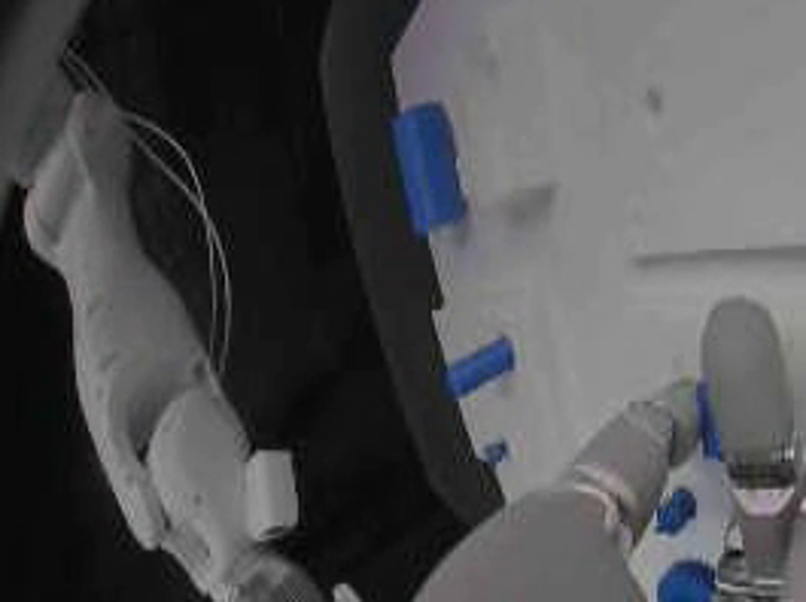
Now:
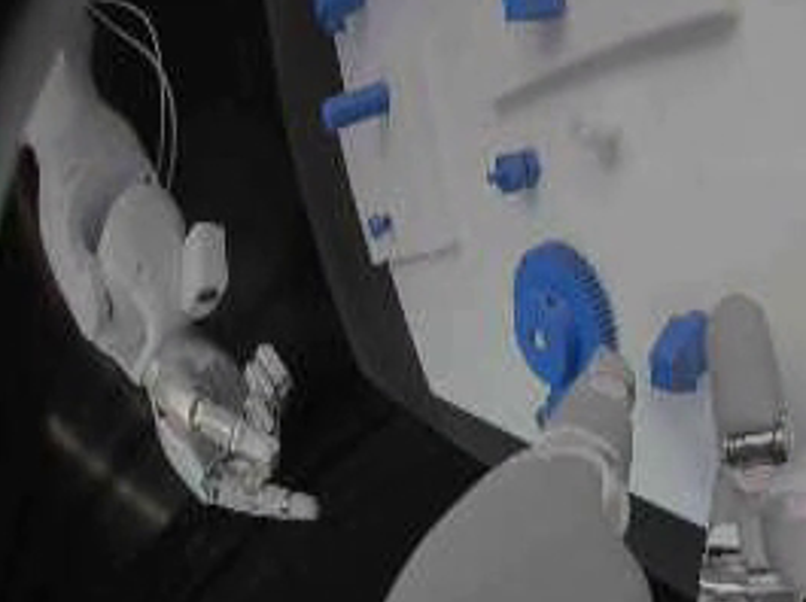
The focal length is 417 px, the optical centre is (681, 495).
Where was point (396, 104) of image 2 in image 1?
[518, 365]
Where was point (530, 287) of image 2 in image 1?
out of view
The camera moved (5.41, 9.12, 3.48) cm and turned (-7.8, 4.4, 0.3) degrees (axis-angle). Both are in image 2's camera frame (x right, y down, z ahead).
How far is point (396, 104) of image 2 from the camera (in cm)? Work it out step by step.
Same point in image 1: (518, 365)
Lens distortion: too large to triangulate
Depth by eye ~ 16.2 cm
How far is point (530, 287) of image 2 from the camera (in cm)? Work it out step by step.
Same point in image 1: out of view, so can't triangulate
Depth by eye ~ 17.4 cm
